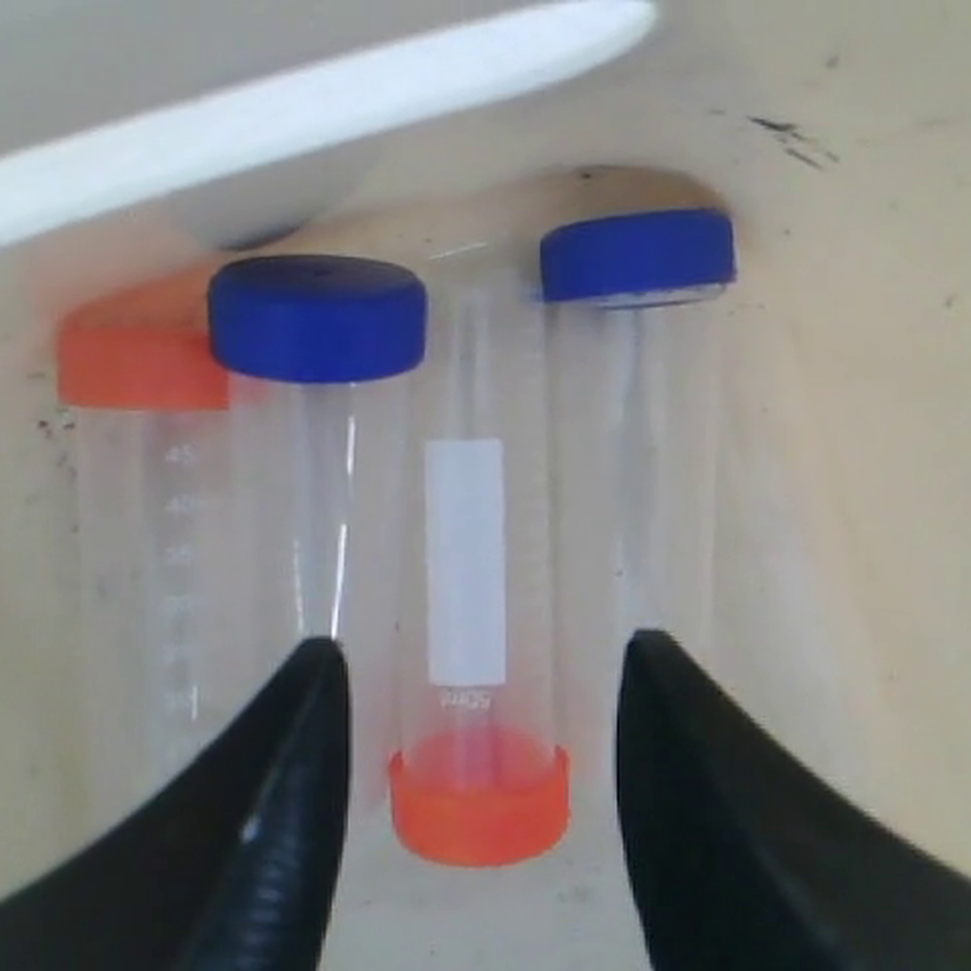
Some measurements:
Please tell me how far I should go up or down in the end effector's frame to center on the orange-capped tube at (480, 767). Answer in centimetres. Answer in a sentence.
The gripper's vertical error to the orange-capped tube at (480, 767), expressed in its own frame, is 5.2 centimetres down.
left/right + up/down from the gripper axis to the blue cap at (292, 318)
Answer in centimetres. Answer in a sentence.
To center the blue cap at (292, 318) on the tool axis, the gripper moves 2.8 centimetres left and 3.7 centimetres up.
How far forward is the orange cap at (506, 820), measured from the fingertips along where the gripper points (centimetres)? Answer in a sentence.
The forward offset of the orange cap at (506, 820) from the gripper's fingertips along the gripper's pointing direction is 4.6 centimetres.
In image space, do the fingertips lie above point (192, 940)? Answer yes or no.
Yes.
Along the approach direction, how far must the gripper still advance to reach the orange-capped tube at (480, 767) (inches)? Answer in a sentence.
Counting only the direction the gripper points, the orange-capped tube at (480, 767) is ahead of the jaw tips by 2.2 inches.
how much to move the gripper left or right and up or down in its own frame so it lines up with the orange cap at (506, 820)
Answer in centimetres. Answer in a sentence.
The alignment correction needed for the orange cap at (506, 820) in the gripper frame is 0.4 centimetres right and 5.7 centimetres down.
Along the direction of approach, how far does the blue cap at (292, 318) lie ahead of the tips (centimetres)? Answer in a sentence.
Along the tool axis, the blue cap at (292, 318) sits beyond the tool tip by 4.5 centimetres.
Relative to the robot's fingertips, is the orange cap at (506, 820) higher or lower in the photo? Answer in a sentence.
The orange cap at (506, 820) is lower in the photo.
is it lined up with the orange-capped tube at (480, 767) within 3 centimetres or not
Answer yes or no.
no
